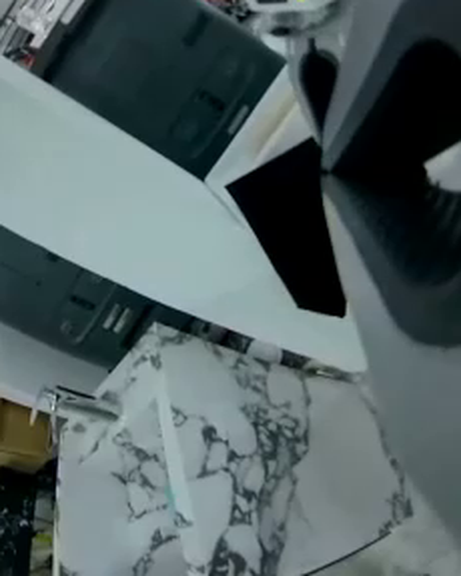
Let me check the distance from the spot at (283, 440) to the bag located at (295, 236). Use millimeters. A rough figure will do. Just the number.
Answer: 411
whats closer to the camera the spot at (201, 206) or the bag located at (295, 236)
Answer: bag located at (295, 236)
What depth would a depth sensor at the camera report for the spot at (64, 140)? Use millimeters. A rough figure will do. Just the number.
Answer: 364
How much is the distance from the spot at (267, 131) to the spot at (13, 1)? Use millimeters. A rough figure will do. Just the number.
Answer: 6566
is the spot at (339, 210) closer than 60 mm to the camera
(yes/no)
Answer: no
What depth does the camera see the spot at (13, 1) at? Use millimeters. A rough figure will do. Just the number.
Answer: 2881
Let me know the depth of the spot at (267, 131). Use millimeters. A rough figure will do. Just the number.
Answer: 580
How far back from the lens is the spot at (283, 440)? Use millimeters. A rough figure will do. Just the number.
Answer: 597
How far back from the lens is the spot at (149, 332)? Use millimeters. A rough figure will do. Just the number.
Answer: 612
